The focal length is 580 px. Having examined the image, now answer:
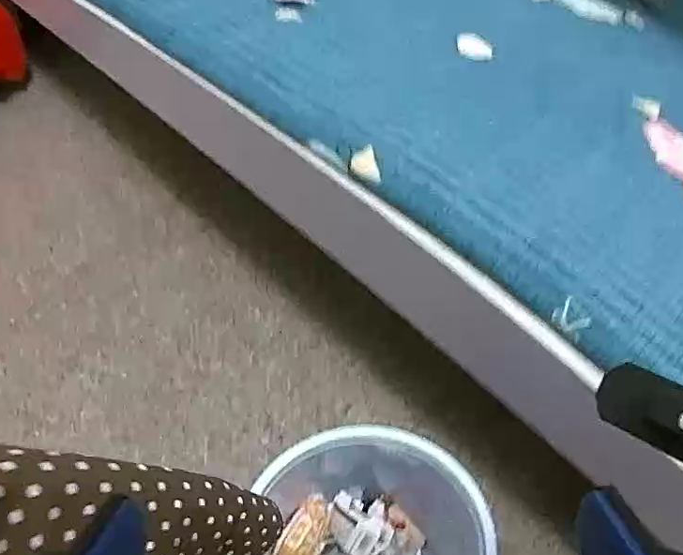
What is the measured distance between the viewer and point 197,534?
233 millimetres

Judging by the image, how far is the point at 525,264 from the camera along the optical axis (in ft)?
1.535

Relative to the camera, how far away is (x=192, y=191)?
1.053m

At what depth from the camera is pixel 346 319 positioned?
3.029 feet

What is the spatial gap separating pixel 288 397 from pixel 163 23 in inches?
22.03

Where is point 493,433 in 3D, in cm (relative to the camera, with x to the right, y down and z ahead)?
(23.1, 23.4, 83.0)

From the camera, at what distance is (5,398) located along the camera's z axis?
2.685 feet

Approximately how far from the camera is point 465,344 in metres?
0.555

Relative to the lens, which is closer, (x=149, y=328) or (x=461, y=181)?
(x=461, y=181)

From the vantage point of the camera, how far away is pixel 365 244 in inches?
22.92

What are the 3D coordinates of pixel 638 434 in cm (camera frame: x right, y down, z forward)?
(8.4, 4.3, 14.2)

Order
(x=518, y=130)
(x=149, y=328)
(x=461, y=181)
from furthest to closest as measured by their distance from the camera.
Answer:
(x=149, y=328) → (x=518, y=130) → (x=461, y=181)

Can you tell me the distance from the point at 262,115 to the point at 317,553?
1.682 feet

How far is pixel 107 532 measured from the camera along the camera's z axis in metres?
0.096

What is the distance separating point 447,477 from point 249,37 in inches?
21.03

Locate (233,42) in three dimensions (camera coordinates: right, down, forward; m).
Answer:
(-0.125, -0.274, 0.623)

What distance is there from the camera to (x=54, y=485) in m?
0.168

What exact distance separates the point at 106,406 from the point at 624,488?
2.384ft

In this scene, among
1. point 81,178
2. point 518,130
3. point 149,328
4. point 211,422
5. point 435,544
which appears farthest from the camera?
point 81,178

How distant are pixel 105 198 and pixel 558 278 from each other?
878mm

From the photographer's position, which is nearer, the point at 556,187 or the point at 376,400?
the point at 556,187

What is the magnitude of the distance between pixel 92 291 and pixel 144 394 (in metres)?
0.222

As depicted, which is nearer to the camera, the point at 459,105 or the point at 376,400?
the point at 459,105
